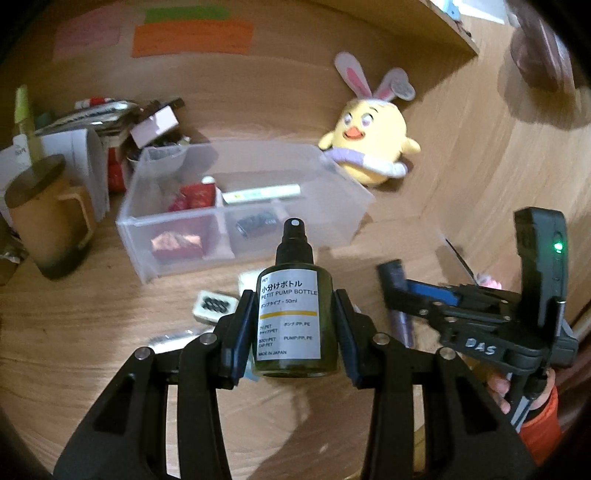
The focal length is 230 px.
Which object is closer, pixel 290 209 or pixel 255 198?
pixel 290 209

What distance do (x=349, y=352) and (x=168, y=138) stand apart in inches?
14.93

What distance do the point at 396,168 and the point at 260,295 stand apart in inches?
14.02

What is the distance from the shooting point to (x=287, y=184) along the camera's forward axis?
1.236ft

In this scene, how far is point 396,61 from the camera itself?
0.360m

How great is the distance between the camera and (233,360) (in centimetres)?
7.1

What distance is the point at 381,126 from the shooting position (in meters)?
0.347

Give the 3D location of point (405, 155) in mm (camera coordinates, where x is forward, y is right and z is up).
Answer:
(423, 235, 179)

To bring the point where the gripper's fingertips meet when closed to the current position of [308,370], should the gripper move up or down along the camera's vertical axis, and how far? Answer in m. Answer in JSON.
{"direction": "down", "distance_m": 0.017}

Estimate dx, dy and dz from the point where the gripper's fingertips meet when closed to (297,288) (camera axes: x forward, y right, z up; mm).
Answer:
(-32, 1, 13)

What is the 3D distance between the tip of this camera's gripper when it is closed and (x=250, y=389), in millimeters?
87

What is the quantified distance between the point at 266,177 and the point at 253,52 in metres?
0.237

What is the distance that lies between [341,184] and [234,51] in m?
0.299

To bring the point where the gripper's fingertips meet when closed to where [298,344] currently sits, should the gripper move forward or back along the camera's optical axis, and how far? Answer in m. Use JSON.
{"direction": "back", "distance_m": 0.048}

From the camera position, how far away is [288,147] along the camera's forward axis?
330 mm

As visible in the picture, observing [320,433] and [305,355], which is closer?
[305,355]

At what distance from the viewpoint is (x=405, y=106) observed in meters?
0.385

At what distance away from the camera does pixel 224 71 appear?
301mm

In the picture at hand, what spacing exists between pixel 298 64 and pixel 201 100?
19.3 cm

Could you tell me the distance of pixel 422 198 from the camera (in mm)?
405

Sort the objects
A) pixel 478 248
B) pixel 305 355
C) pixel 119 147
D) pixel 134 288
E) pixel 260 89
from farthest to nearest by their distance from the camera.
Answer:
pixel 260 89
pixel 478 248
pixel 119 147
pixel 134 288
pixel 305 355

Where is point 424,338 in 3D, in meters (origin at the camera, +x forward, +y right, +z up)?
(0.200, 0.139, -0.108)

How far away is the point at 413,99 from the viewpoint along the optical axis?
0.360m

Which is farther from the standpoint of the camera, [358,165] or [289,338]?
[358,165]

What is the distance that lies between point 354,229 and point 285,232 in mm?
158

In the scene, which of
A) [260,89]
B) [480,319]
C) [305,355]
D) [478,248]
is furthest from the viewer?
[260,89]

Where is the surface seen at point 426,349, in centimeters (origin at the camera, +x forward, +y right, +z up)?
(19.0, 13.8, -11.7)
